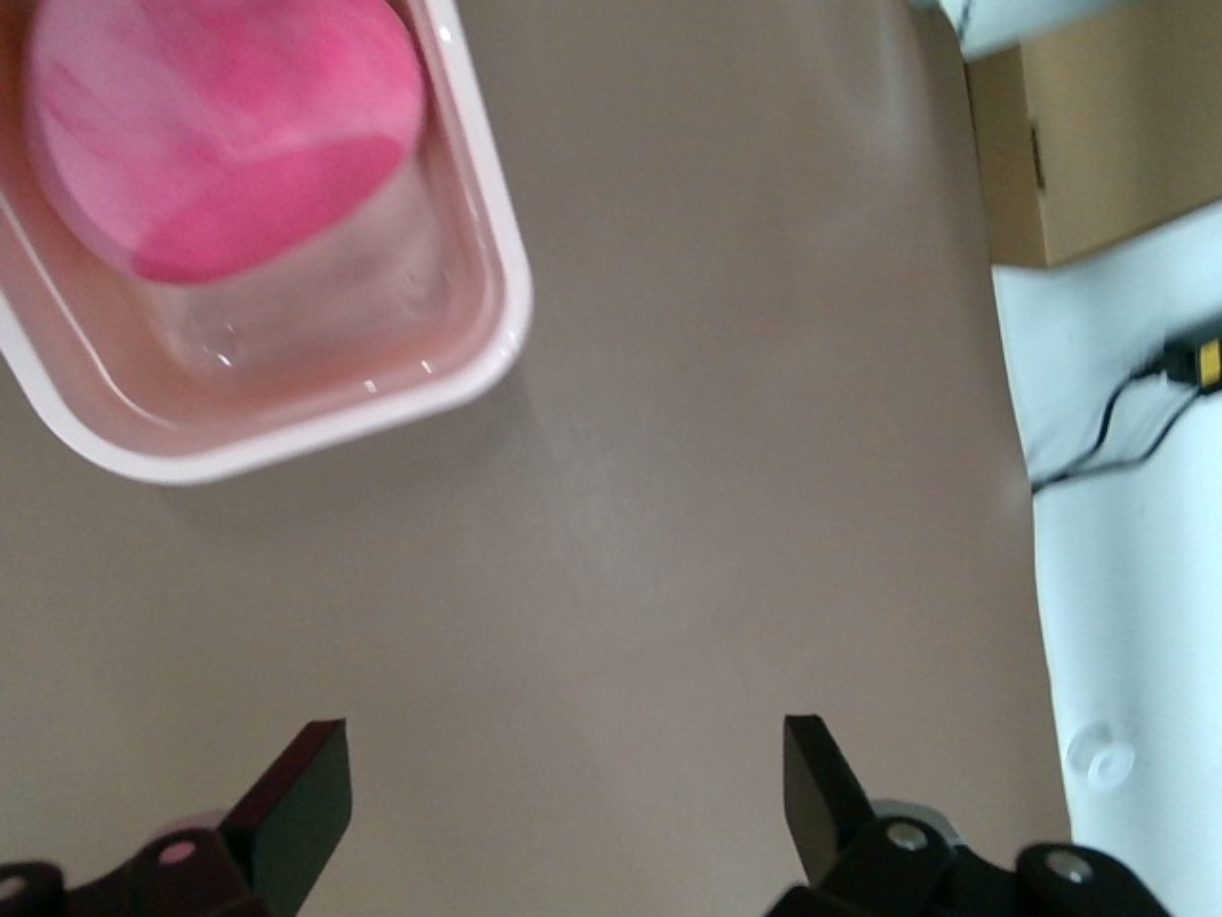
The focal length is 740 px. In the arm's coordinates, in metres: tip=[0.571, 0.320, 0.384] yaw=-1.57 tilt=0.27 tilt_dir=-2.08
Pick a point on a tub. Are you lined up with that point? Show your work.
Tub: pixel (487, 335)
Where the gripper would land: (464, 417)
Gap right in the picture ≈ 0.008 m
Gap up in the picture ≈ 0.068 m
Picture right, in the arm's axes = (cos(yaw), sin(yaw)) = (cos(-1.57), sin(-1.57)) = (0.001, -1.000)
Picture up, in the arm's axes = (-sin(yaw), cos(yaw)) = (1.000, 0.001)
Move = gap right · picture right + gap up · picture up = 0.008 · (0.001, -1.000) + 0.068 · (1.000, 0.001) = (0.068, -0.008) m
New position = tip + move = (0.571, 0.320) + (0.068, -0.008) = (0.639, 0.312) m
Length of the move = √(0.068² + (-0.008)²) = 0.068 m
Lined up (within 0.02 m)? 0.068 ≥ 0.02, so no
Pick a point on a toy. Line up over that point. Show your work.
Toy: pixel (231, 115)
Where the gripper would land: (464, 417)
Gap right in the picture ≈ -0.102 m
Gap up in the picture ≈ 0.171 m
Picture right, in the arm's axes = (cos(yaw), sin(yaw)) = (cos(-1.57), sin(-1.57)) = (0.001, -1.000)
Picture up, in the arm's axes = (-sin(yaw), cos(yaw)) = (1.000, 0.001)
Move = gap right · picture right + gap up · picture up = -0.102 · (0.001, -1.000) + 0.171 · (1.000, 0.001) = (0.171, 0.102) m
New position = tip + move = (0.571, 0.320) + (0.171, 0.102) = (0.742, 0.422) m
Length of the move = √(0.171² + 0.102²) = 0.199 m
Already lined up (within 0.02 m)? 0.199 ≥ 0.02, so no
